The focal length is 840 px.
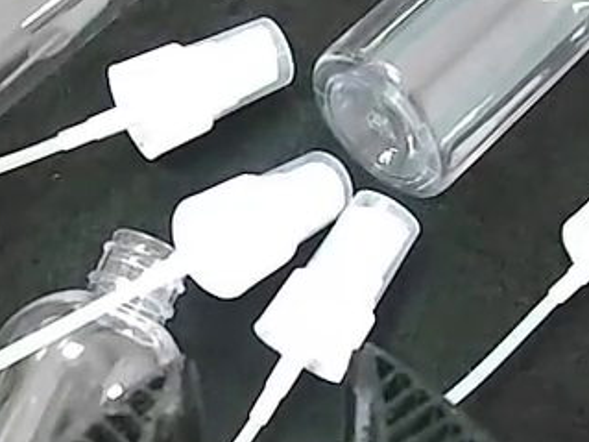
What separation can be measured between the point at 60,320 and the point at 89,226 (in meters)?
0.035

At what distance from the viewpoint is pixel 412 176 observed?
20.0cm

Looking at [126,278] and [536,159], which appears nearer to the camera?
[126,278]

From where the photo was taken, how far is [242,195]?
192 mm

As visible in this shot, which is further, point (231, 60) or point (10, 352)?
point (231, 60)

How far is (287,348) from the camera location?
190 millimetres

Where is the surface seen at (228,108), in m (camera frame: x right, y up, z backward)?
(-0.017, 0.028, -0.209)

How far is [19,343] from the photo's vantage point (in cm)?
16.9

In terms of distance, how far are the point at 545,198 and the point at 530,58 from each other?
37 millimetres

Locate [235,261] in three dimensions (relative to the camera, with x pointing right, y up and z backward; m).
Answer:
(-0.013, -0.009, -0.188)

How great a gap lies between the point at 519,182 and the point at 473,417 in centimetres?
6.2

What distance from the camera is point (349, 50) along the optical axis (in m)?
0.192

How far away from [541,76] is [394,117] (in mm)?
40

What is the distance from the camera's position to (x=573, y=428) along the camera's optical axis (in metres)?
0.200

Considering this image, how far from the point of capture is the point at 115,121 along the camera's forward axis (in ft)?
0.673

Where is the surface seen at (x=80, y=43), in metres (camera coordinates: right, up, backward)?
(-0.054, 0.044, -0.211)

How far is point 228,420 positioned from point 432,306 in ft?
0.188

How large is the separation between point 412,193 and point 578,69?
6.2 cm

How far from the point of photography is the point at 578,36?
207mm

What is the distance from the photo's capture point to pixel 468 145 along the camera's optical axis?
0.194 m

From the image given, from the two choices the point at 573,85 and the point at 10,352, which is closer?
the point at 10,352
